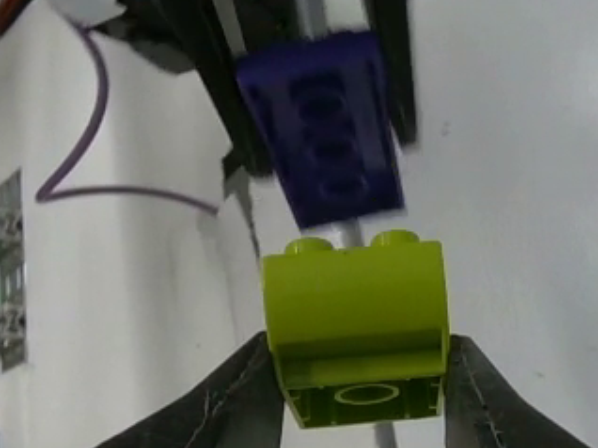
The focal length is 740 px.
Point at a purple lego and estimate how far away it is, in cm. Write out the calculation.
Pixel: (314, 96)
Endpoints: (267, 142), (388, 116)
Span in the image = sqrt((388 - 267)^2 + (142 - 116)^2) = 124 px
Real span ≈ 2.9 cm
Distance from the camera = focal length * real span / span in the image = 740 * 2.9 / 124 = 17.3 cm
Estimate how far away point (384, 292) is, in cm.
12.5
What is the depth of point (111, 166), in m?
0.750
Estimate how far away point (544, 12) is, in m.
0.429
